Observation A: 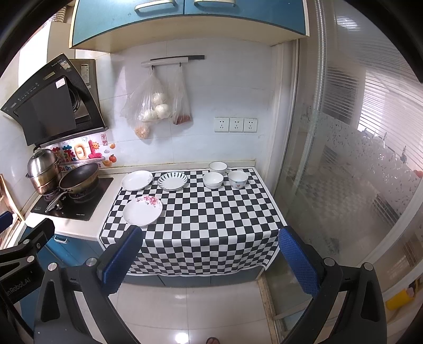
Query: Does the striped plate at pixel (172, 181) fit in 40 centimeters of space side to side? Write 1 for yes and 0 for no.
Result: 1
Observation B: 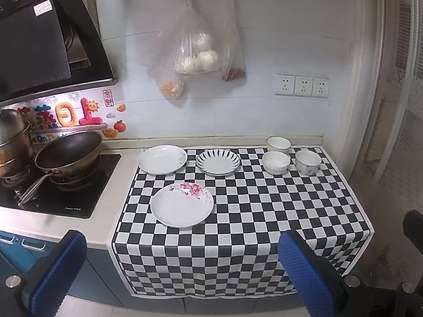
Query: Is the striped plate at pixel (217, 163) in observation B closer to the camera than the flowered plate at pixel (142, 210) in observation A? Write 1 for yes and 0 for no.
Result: 0
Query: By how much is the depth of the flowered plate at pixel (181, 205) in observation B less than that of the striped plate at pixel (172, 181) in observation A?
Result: 16.7 centimeters
